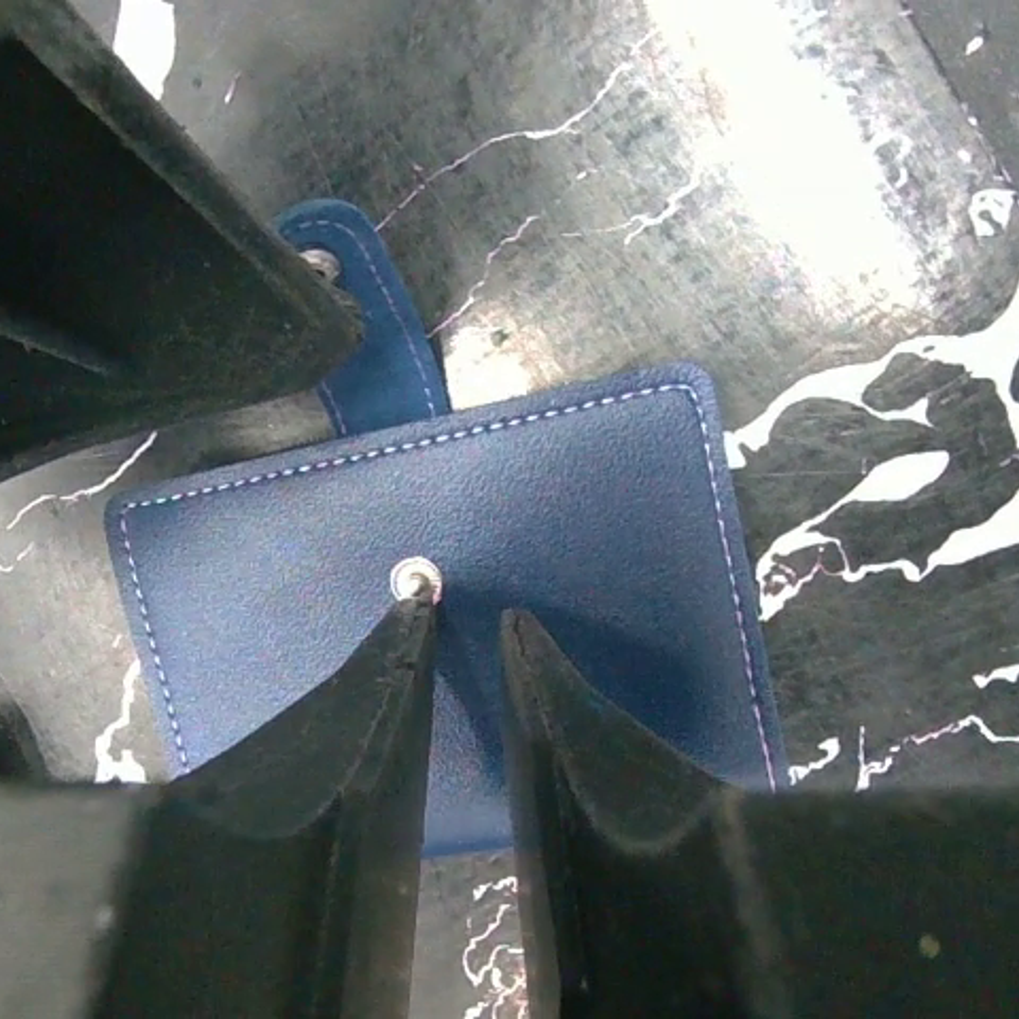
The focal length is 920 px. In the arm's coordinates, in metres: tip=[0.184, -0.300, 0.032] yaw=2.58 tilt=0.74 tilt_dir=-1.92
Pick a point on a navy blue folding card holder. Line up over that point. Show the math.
Navy blue folding card holder: at (557, 493)
Where the gripper would land: (474, 609)
Error right in the picture ≈ 0.014 m
Error up in the picture ≈ 0.021 m
Picture right, in the arm's axes = (cos(yaw), sin(yaw)) = (cos(2.58), sin(2.58)) = (-0.846, 0.533)
Picture up, in the arm's axes = (-sin(yaw), cos(yaw)) = (-0.533, -0.846)
Move = error right × picture right + error up × picture up = 0.014 × (-0.846, 0.533) + 0.021 × (-0.533, -0.846) = (-0.023, -0.010) m
New position = tip + move = (0.184, -0.300) + (-0.023, -0.010) = (0.161, -0.310) m
Length of the move = √((-0.023)² + (-0.010)²) = 0.025 m
Lined up to begin with (within 0.02 m)? 0.025 ≥ 0.02, so no
